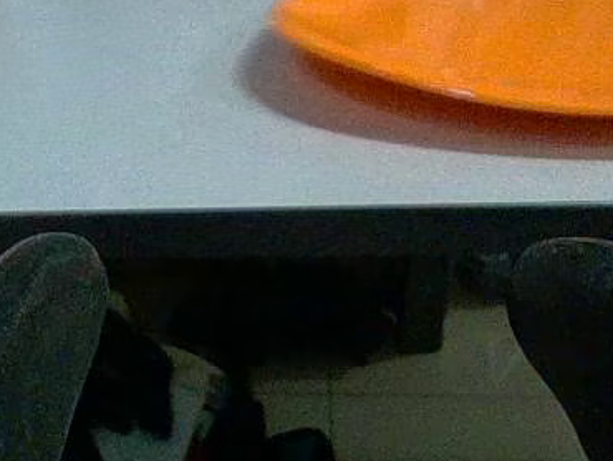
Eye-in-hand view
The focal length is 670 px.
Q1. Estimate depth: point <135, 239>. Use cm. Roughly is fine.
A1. 20 centimeters

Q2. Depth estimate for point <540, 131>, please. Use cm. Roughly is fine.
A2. 22 centimeters

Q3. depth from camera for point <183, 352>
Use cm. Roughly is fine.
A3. 77 centimeters

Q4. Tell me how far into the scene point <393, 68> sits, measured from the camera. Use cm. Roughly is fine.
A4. 22 centimeters

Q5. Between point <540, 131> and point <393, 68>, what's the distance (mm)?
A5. 51 millimeters

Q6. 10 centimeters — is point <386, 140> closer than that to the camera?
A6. no

